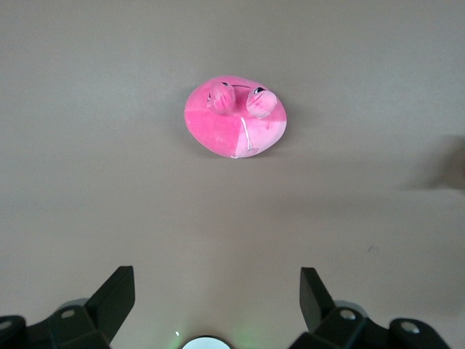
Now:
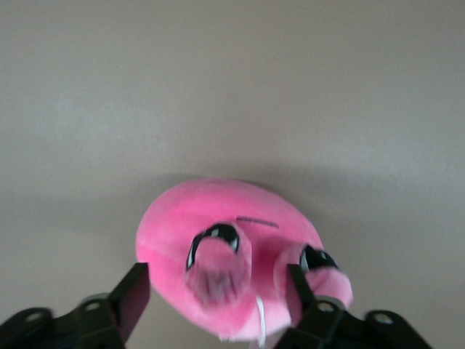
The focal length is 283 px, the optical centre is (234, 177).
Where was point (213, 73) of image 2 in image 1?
[213, 24]
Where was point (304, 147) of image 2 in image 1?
[272, 61]
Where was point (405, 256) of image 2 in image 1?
[346, 123]
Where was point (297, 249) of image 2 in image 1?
[252, 91]
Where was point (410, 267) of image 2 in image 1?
[350, 130]
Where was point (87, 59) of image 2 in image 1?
[144, 27]
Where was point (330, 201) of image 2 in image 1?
[292, 93]
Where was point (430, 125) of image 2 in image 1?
[352, 36]
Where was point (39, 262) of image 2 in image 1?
[133, 145]
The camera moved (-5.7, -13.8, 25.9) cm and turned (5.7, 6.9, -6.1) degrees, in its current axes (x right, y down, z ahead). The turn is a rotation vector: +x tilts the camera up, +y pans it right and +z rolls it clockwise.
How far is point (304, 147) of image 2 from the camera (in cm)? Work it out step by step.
In image 1: (272, 61)
Lens distortion: small
Without the rotation = (272, 61) rotated by (-5.7, -6.9, 6.1) degrees = (247, 96)
Shift in x = 247 - 304 = -57 px
Pixels from centre = 247 - 234 = 13 px
Depth = (focal length × move right - pixels from centre × move ahead) / shift = (283 × (-5.7) - 13 × 25.9) / (-57) = (-1613.1 - 336.7) / (-57) = -1949.8 / (-57) = 34.2 cm
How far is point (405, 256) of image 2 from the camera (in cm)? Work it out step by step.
In image 1: (346, 123)
Lens distortion: small
Without the rotation = (346, 123) rotated by (-5.7, -6.9, 6.1) degrees = (311, 163)
Shift in x = 311 - 405 = -94 px
Pixels from centre = 311 - 234 = 77 px
Depth = (focal length × move right - pixels from centre × move ahead) / shift = (283 × (-5.7) - 77 × 25.9) / (-94) = (-1613.1 - 1994.3) / (-94) = -3607.4 / (-94) = 38.4 cm
